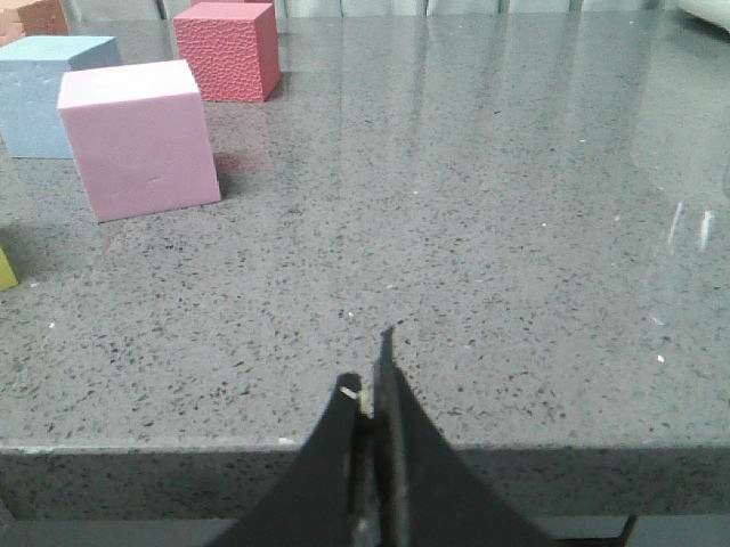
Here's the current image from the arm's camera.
Depth-wise, along the approach, the block near <132, 116> lies in front of the fingers by 17.2 cm.
To grasp the block near <132, 116>, the jaws have to slide left.
